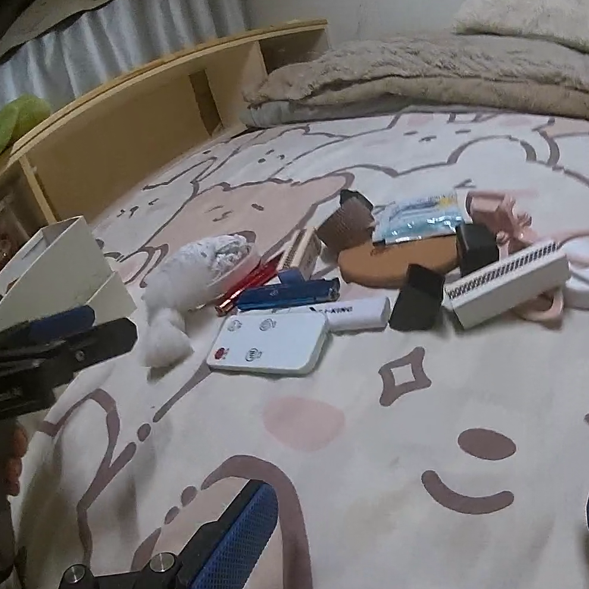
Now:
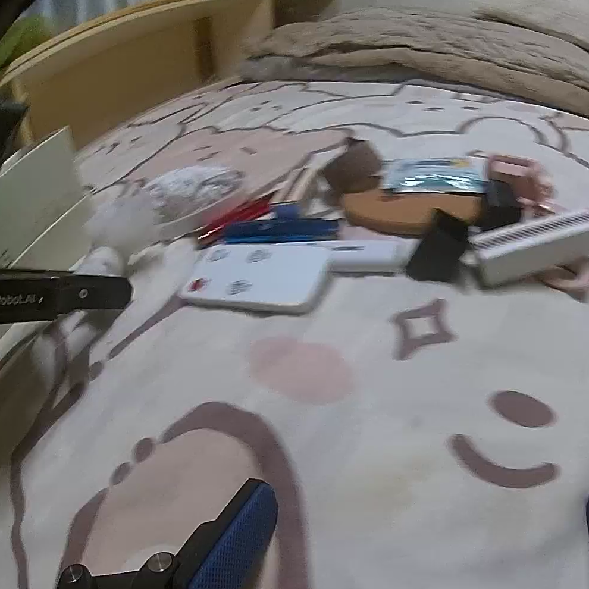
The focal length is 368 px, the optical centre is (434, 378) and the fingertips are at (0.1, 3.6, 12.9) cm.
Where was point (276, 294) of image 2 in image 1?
[282, 359]
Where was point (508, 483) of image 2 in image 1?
[470, 510]
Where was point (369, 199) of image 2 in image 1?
[362, 254]
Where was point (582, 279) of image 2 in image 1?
[555, 310]
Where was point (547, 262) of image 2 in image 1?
[520, 297]
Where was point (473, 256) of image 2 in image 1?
[449, 303]
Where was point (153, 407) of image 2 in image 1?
[193, 461]
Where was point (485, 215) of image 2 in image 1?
[461, 260]
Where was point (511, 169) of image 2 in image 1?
[486, 205]
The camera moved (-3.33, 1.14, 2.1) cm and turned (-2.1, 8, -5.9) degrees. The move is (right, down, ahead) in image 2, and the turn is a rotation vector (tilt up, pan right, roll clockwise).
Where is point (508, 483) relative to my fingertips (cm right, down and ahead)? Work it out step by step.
Same point in image 1: (470, 510)
Lens distortion: small
Without the rotation = (470, 510) rotated by (2.1, -8, 5.9) degrees = (406, 495)
Shift in x = 406 − 508 = -102 px
Pixels from centre = 406 − 434 = -28 px
Depth = (focal length × move right − pixels from centre × move ahead) / shift = (368 × (-3.33) − (-28) × 2.1) / (-102) = (-1225.44 − (-58.8)) / (-102) = -1166.64 / (-102) = 11.4 cm
Right of the camera = (x − centre x) × depth / focal length = (508 − 434) × 11.4 / 368 = 2.3 cm
Down from the camera = (y − centre y) × depth / focal length = (483 − 378) × 11.4 / 368 = 3.3 cm
From the fingertips = (right, down, depth) − fingertips = (2.3, 3.3, 11.4) − (0.1, 3.6, 12.9) = (2.2, -0.3, -1.5) cm
Between the fingers? maybe
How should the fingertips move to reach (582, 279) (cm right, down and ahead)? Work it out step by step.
Same point in image 1: (555, 310)
Lens distortion: too large to triangulate
Estimated depth ≈ 16.8 cm
Right of the camera ≈ 7.4 cm
Down from the camera ≈ -4.9 cm
From the fingertips = (right, down, depth) − fingertips = (7.4, -4.9, 16.8) − (0.1, 3.6, 12.9) = (7.3, -8.5, 3.9) cm
Between the fingers? no
